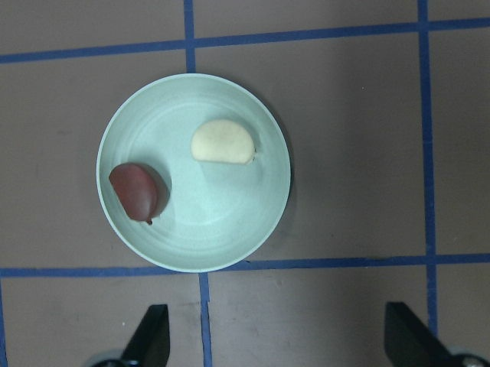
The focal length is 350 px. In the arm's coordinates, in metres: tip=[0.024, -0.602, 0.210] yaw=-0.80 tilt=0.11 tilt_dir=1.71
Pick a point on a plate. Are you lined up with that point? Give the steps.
Plate: at (225, 208)
Going straight down, the gripper lands at: (276, 229)
Gap right in the image ≈ -0.055 m
Gap up in the image ≈ 0.023 m
Image right, in the arm's axes = (cos(yaw), sin(yaw)) = (cos(-0.80), sin(-0.80)) = (0.697, -0.717)
Image up, in the arm's axes = (-sin(yaw), cos(yaw)) = (0.717, 0.697)
Move = gap right × image right + gap up × image up = -0.055 × (0.697, -0.717) + 0.023 × (0.717, 0.697) = (-0.022, 0.055) m
Goal = tip + move = (0.024, -0.602) + (-0.022, 0.055) = (0.002, -0.547) m
Distance to move = √((-0.022)² + 0.055²) = 0.059 m
Lined up (within 0.02 m)? 0.059 ≥ 0.02, so no
